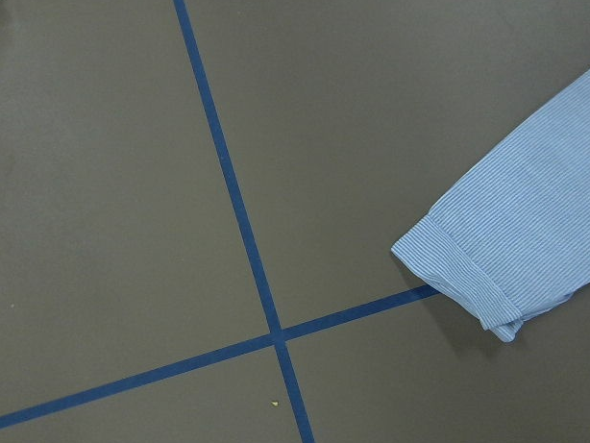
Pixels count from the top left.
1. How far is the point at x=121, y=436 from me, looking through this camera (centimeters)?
37.0 centimeters.
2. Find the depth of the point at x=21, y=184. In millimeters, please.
411 millimeters.
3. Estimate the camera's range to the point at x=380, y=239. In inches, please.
15.0 inches.
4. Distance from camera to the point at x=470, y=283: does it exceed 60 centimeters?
No.
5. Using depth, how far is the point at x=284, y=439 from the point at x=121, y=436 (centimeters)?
13.7 centimeters.
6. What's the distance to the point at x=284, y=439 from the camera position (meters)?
0.361 meters.
